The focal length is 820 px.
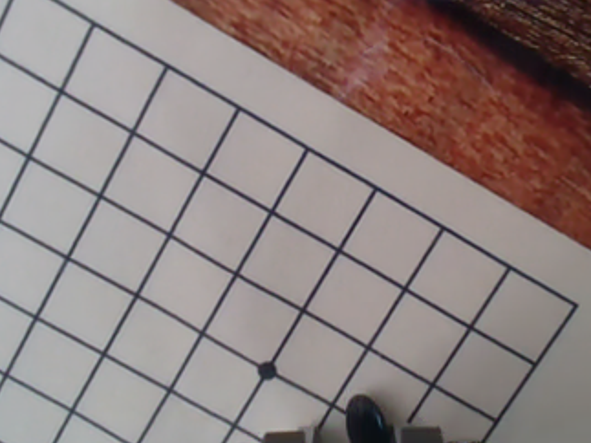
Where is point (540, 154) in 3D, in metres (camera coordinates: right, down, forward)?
(0.072, -0.020, 0.238)

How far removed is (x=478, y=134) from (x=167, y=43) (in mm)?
95

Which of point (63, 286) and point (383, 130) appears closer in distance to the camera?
point (383, 130)

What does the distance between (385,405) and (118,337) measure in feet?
0.29

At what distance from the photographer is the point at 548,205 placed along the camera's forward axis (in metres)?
0.24

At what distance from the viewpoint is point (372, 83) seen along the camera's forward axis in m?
0.24

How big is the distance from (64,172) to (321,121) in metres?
0.08

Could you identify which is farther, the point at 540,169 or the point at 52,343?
the point at 52,343

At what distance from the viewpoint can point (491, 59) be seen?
23.4 centimetres

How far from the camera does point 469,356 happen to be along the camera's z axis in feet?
0.84

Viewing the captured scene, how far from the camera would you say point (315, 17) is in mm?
238

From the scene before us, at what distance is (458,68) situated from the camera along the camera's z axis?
0.24 meters

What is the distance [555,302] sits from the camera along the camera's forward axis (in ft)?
0.81

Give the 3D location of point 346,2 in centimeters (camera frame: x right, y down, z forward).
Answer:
(1.5, -6.3, 23.6)

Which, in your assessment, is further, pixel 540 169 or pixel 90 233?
pixel 90 233

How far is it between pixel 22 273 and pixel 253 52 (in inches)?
3.95

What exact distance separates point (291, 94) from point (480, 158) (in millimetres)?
59

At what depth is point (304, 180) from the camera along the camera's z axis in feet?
0.82

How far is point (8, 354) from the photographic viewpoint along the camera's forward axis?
0.896ft

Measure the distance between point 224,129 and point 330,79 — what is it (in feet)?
0.12

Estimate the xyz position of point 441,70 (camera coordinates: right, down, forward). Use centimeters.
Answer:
(4.2, -4.4, 23.7)
